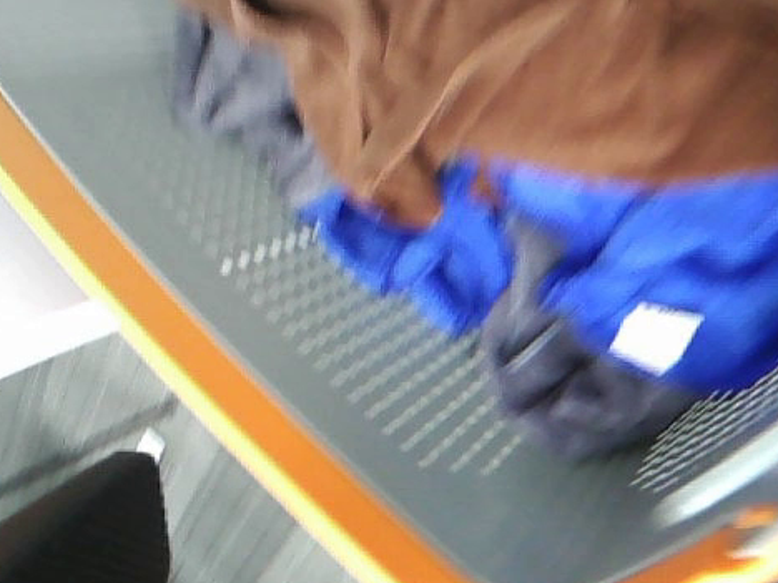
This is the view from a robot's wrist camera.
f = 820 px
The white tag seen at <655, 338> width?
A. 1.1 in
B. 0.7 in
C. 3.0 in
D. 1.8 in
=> A. 1.1 in
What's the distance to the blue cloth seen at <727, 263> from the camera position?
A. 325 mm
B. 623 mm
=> A. 325 mm
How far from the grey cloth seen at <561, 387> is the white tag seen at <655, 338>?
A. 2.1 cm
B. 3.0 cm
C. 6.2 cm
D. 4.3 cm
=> C. 6.2 cm
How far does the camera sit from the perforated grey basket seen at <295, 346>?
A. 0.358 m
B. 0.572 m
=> A. 0.358 m
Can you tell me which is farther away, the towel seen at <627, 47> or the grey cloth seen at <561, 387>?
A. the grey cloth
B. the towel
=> A. the grey cloth
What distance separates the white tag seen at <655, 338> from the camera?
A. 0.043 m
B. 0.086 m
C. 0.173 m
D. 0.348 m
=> D. 0.348 m
